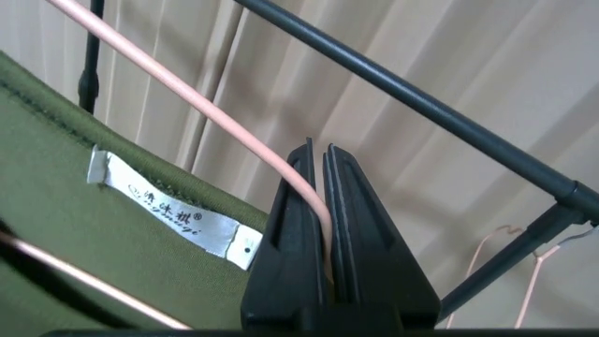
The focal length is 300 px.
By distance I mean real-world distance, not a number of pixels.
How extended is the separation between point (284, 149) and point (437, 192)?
31.1 cm

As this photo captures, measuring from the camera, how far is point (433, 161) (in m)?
0.539

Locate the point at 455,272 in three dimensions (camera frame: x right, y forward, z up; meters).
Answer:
(0.328, 0.629, -0.216)

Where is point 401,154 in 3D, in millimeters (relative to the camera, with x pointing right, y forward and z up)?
(191, 555, 25)

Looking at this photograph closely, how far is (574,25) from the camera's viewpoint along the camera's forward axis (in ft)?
1.215

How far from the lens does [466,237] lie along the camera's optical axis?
1.919 feet

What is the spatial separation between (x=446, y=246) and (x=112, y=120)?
34.70 inches

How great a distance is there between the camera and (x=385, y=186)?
0.601m

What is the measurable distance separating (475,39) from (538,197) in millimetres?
283

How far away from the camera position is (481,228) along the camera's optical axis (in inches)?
22.29

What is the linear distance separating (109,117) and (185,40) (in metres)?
0.373

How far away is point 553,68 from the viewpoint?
39.5 centimetres

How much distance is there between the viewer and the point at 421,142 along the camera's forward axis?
20.94 inches

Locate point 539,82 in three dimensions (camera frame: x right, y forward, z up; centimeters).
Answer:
(32.8, 40.8, 11.6)

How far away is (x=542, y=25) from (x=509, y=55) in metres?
0.045

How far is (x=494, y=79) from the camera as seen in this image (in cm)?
43.3

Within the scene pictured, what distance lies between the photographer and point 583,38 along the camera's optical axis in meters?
0.372
